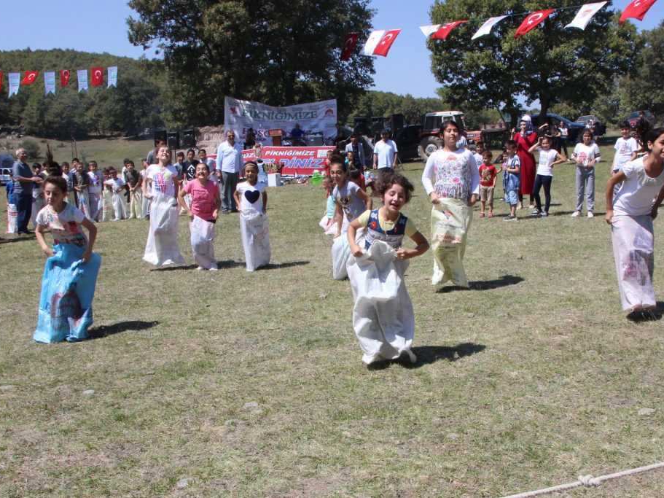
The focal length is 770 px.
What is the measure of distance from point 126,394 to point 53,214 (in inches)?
100

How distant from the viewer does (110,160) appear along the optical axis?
195 ft

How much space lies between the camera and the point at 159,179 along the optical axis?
39.9 feet

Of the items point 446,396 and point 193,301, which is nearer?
point 446,396

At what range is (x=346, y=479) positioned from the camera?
441cm

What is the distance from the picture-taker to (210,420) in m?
5.47

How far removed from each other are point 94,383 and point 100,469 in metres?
1.82

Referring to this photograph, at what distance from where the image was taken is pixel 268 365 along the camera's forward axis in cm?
670

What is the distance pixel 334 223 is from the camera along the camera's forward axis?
10.5 metres

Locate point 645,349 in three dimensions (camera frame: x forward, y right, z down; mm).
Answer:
(6447, 2585, 830)

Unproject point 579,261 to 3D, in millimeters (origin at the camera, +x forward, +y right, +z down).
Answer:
(10723, 3395, 170)

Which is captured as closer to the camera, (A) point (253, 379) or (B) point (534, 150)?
(A) point (253, 379)

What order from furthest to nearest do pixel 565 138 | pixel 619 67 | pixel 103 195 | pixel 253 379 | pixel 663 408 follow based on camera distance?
pixel 619 67 > pixel 565 138 > pixel 103 195 > pixel 253 379 > pixel 663 408

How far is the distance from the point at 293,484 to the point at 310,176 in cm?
2334

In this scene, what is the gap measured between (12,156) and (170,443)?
5361 cm

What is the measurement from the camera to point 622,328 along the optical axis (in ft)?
23.3

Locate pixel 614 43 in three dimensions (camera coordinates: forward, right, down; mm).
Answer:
(42429, 15361, -11169)

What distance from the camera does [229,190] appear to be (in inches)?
777

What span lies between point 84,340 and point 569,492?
5396 mm

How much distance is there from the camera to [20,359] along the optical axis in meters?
7.34

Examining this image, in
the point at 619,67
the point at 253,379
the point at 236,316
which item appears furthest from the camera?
the point at 619,67

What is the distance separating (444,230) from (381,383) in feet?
11.4
